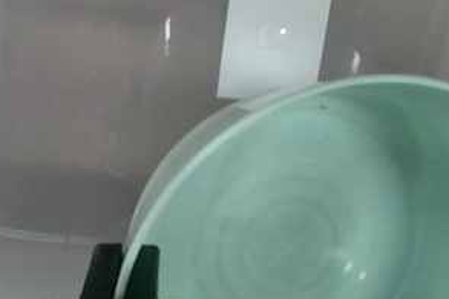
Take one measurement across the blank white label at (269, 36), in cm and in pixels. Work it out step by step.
Physical size ≈ 3.5 cm
Endpoints: (225, 31), (323, 44)
Apparent size = √((323 − 225)² + (44 − 31)²) = 99 px
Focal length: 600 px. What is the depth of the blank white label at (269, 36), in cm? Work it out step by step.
Depth = focal length × physical size ÷ apparent size = 600 × 3.5 ÷ 99 = 21.2 cm
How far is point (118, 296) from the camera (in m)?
0.134
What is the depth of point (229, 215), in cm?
18.4
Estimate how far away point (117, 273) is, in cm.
14.3
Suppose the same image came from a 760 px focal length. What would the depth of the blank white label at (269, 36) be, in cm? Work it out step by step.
Depth = focal length × physical size ÷ apparent size = 760 × 3.5 ÷ 99 = 26.9 cm
